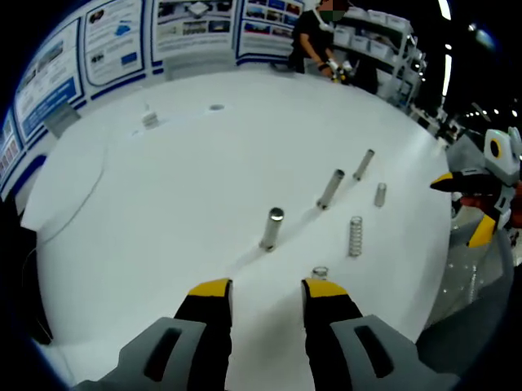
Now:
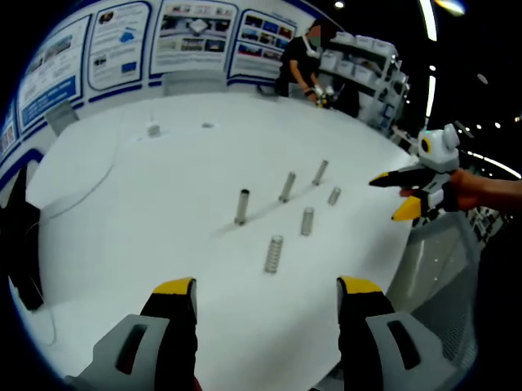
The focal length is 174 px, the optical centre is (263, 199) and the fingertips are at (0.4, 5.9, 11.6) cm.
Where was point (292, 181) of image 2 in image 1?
[338, 181]
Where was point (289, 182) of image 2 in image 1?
[335, 183]
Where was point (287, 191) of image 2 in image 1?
[330, 196]
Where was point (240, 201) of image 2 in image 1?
[269, 223]
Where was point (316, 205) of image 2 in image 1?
[361, 211]
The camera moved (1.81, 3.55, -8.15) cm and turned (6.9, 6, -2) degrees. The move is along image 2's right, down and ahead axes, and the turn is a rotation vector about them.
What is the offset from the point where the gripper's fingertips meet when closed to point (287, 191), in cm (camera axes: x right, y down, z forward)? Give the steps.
Match in image 1: (330, 196)
Lens distortion: small
Without the rotation = (330, 196) rotated by (-6.9, -6, 2) degrees = (310, 219)
Disparity in y = 219 − 191 = 28 px
Pixels from centre = 219 − 199 = 20 px
Depth = (focal length × move down − pixels from centre × move ahead) ÷ disparity = (174 × 3.55 − 20 × (-8.15)) ÷ 28 = (617.7 − (-163)) ÷ 28 = 780.7 ÷ 28 = 27.9 cm
Right of the camera = (x − centre x) × depth ÷ focal length = (287 − 263) × 27.9 ÷ 174 = 3.8 cm
Down from the camera = (y − centre y) × depth ÷ focal length = (191 − 199) × 27.9 ÷ 174 = -1.3 cm
Offset = (right, down, depth) − fingertips = (3.8, -1.3, 27.9) − (0.4, 5.9, 11.6) = (3.4, -7.2, 16.3) cm
Is that point where the fingertips would close? no
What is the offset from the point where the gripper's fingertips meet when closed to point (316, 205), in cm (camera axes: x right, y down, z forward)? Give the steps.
Match in image 1: (361, 211)
Lens distortion: significant, but it mostly cancels in the depth
Without the rotation = (361, 211) rotated by (-6.9, -6, 2) degrees = (339, 234)
Disparity in y = 234 − 205 = 29 px
Pixels from centre = 234 − 199 = 35 px
Depth = (focal length × move down − pixels from centre × move ahead) ÷ disparity = (174 × 3.55 − 35 × (-8.15)) ÷ 29 = (617.7 − (-285.25)) ÷ 29 = 902.95 ÷ 29 = 31.1 cm
Right of the camera ≈ 9.7 cm
Down from the camera ≈ 1.2 cm
Offset = (right, down, depth) − fingertips = (9.7, 1.2, 31.1) − (0.4, 5.9, 11.6) = (9.3, -4.7, 19.5) cm
Is that point where the fingertips would close? no
